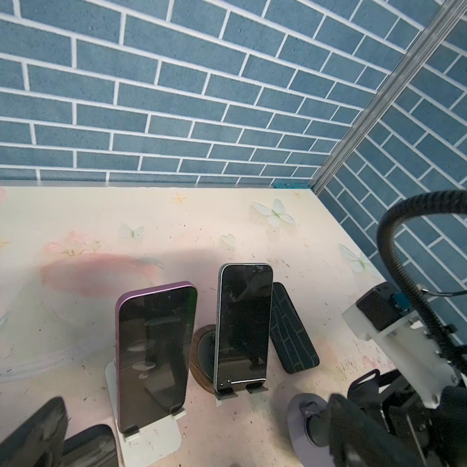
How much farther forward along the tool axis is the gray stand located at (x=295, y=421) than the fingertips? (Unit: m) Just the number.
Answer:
0.139
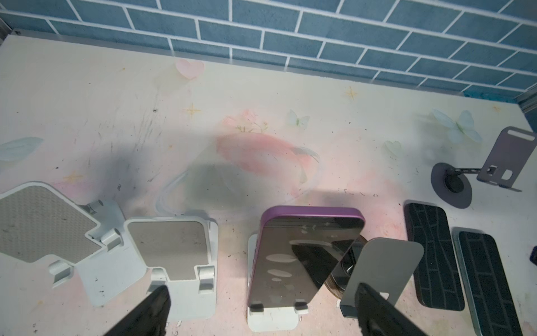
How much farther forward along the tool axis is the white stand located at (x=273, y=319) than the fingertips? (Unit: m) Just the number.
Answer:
0.076
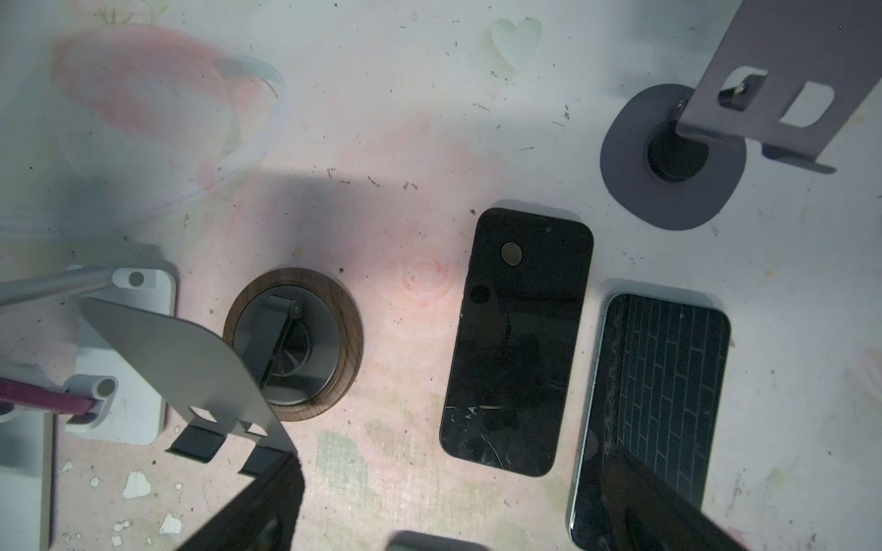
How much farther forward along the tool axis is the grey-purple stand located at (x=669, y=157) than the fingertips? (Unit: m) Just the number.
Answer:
0.145
